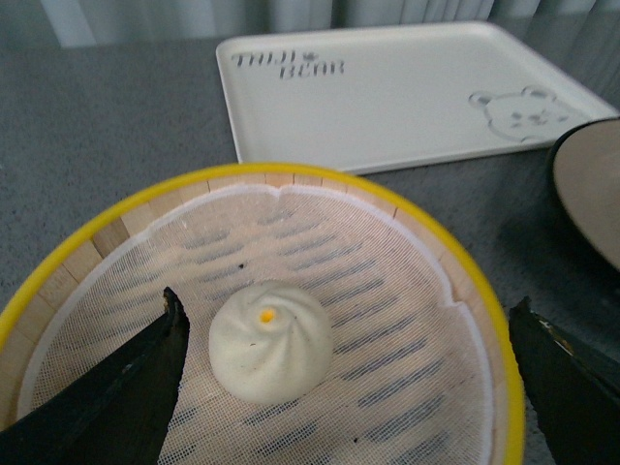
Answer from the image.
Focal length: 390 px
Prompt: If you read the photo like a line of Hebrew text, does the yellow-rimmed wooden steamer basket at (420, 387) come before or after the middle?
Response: before

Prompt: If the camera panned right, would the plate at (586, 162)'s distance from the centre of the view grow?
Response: no

